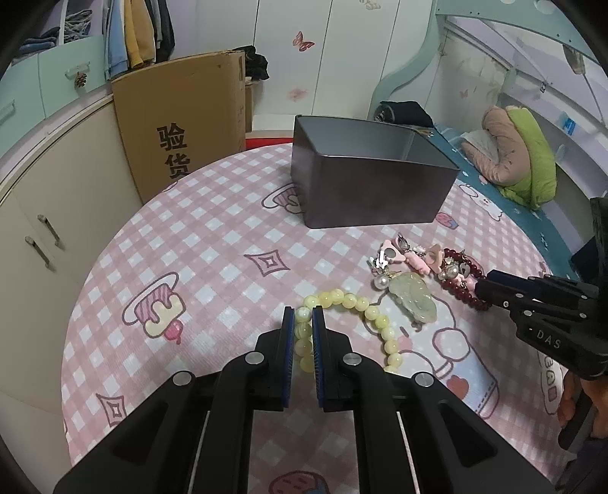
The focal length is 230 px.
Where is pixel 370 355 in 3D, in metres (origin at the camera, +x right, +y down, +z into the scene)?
(0.041, 0.063, 0.134)

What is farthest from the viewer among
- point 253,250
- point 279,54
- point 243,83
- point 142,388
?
point 279,54

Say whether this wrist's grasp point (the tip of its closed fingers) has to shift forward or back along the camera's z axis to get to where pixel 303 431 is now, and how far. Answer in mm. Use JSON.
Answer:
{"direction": "back", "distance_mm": 29}

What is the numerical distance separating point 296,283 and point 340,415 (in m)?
0.093

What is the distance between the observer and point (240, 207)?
0.209 metres

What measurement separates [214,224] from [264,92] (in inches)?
54.40

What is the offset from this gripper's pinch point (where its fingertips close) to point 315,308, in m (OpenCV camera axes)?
(0.006, -0.007, -0.011)

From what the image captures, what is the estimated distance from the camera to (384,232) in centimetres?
20.7

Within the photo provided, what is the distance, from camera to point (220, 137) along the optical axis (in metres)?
0.698

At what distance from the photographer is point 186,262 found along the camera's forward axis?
0.164 meters

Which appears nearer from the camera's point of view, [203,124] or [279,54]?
[203,124]

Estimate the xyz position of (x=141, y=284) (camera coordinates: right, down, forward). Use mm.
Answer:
(-124, 22, 146)

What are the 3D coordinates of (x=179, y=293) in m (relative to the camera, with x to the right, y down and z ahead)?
(-0.088, 0.027, 0.147)

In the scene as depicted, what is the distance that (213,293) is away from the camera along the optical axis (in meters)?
0.151

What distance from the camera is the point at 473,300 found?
161 mm

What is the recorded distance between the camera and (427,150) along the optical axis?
21.6cm

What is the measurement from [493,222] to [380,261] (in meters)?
0.225

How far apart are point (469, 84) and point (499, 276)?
1927 mm

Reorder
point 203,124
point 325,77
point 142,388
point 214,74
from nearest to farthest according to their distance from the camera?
point 142,388
point 214,74
point 203,124
point 325,77

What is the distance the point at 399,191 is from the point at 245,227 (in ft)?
0.439

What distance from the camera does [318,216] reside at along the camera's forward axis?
190 mm

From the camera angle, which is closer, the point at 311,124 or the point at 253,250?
the point at 253,250

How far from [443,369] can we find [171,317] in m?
0.189

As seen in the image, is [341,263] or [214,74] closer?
[341,263]

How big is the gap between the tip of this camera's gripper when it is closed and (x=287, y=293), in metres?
0.031

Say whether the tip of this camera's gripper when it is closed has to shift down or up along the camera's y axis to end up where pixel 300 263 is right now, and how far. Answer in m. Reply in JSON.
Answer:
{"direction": "up", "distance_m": 0.028}

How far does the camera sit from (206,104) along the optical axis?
0.588 m
